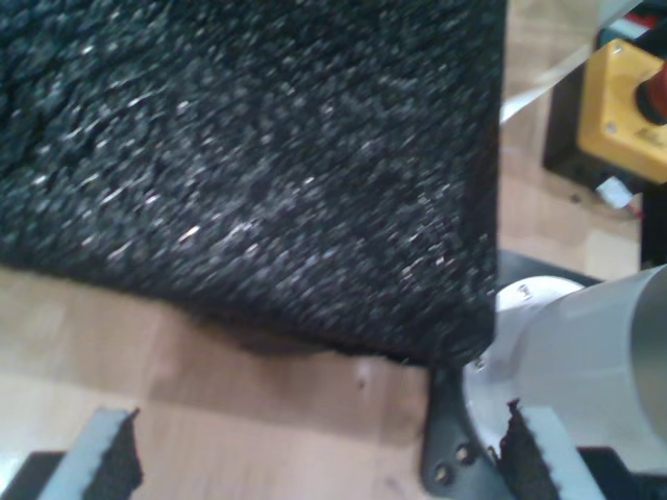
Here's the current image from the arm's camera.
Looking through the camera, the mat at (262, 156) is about 0.252 m away.
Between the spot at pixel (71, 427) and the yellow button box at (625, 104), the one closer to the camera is the spot at pixel (71, 427).
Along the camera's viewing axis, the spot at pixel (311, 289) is 0.245 m out.
